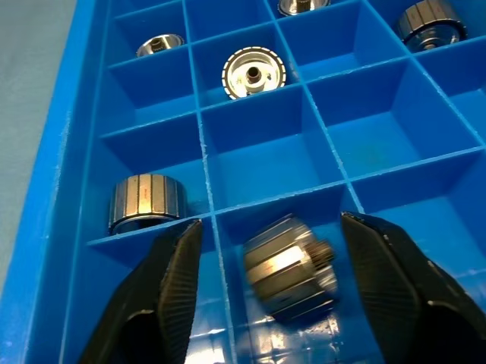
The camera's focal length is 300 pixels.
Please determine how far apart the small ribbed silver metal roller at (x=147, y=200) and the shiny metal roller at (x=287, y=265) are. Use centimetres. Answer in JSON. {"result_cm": 6.4}
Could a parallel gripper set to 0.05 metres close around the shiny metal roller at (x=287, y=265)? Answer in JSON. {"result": true}
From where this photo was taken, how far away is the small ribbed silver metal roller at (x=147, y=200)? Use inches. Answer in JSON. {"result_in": 5.0}
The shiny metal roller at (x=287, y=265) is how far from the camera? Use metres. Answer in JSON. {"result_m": 0.107}
